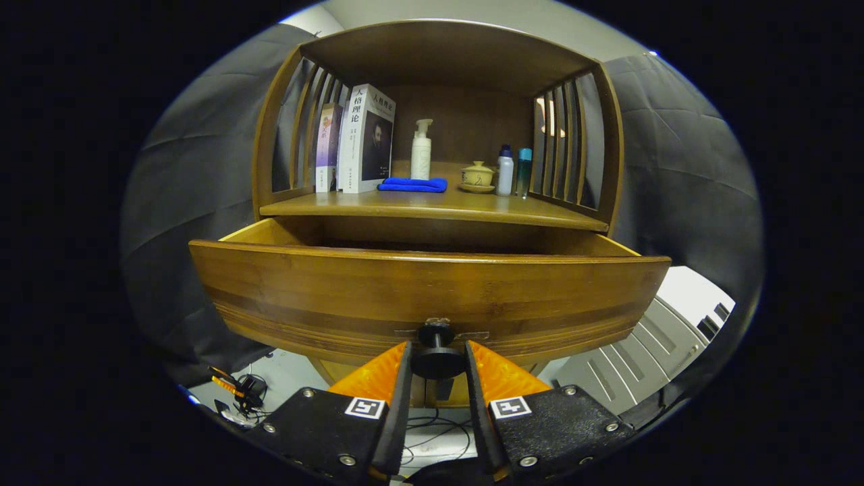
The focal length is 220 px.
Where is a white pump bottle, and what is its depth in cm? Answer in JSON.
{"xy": [421, 146], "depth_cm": 44.6}
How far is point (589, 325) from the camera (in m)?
0.166
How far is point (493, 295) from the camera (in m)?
0.152
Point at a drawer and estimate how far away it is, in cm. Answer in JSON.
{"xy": [328, 284], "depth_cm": 14.7}
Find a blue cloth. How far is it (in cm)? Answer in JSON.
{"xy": [394, 183], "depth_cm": 44.1}
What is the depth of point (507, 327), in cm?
16.3
